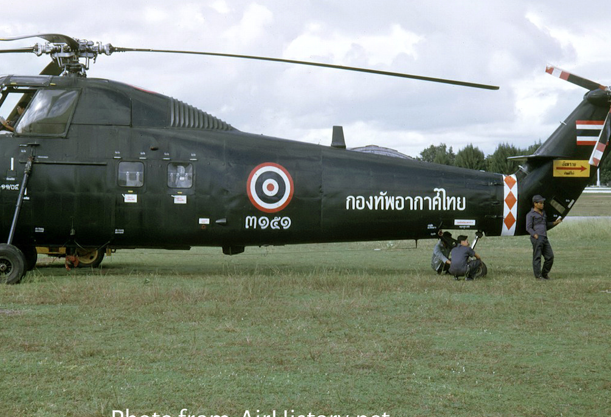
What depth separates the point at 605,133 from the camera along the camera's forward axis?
64.4ft

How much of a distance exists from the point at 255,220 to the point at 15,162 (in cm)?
579

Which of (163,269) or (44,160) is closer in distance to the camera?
(44,160)

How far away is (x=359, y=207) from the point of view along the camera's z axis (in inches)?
713

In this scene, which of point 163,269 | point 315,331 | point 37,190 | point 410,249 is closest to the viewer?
point 315,331

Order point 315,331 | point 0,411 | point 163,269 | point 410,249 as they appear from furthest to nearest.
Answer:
point 410,249 → point 163,269 → point 315,331 → point 0,411

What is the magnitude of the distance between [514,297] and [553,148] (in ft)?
19.1

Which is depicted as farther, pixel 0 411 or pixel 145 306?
pixel 145 306

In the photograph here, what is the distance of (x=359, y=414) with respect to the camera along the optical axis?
24.4ft

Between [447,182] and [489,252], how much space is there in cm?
1171

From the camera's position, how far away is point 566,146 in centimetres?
1954

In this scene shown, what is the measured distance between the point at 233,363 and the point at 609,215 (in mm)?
65347

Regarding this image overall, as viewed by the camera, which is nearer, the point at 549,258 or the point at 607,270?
the point at 549,258

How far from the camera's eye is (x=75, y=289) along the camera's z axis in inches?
591

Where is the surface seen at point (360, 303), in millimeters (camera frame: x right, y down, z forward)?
(996, 1740, 14058)

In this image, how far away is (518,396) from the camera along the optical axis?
824 cm

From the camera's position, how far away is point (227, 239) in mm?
18109

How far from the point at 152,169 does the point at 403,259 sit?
1063 cm

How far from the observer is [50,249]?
18.6m

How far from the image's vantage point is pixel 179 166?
1778cm

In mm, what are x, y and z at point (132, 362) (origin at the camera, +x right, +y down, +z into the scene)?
(-2136, 1901, 9260)

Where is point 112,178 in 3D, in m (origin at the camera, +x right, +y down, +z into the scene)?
(-4.55, -0.71, 17.46)

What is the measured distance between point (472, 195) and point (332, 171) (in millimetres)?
3433
